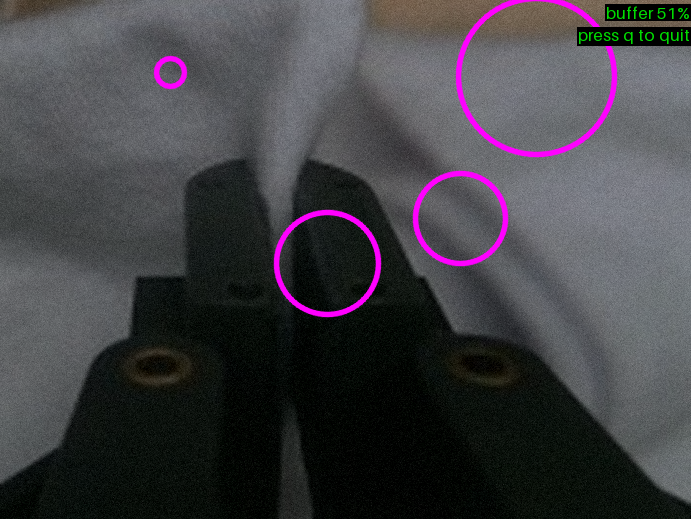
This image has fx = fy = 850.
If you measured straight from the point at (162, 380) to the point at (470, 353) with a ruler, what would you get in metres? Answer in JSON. {"estimate_m": 0.027}
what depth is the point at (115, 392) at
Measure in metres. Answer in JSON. {"estimate_m": 0.067}
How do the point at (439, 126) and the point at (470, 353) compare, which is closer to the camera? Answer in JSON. {"estimate": "point at (470, 353)"}
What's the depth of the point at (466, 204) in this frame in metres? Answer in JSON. {"estimate_m": 0.132}
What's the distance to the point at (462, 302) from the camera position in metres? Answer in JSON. {"estimate_m": 0.129}
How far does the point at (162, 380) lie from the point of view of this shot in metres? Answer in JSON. {"estimate_m": 0.070}
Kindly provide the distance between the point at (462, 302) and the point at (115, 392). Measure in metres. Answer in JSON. {"estimate_m": 0.071}
